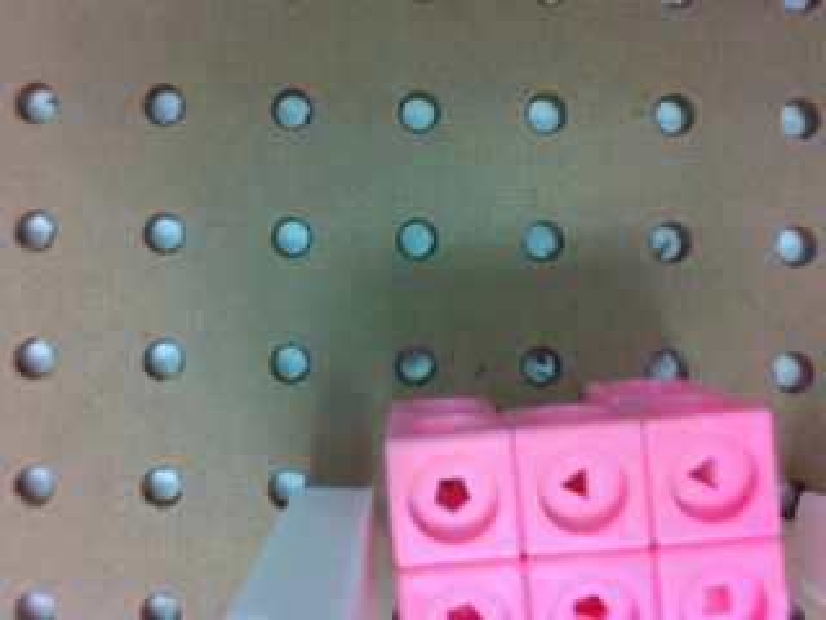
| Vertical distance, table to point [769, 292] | 0.0cm |
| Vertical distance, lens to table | 15.9cm |
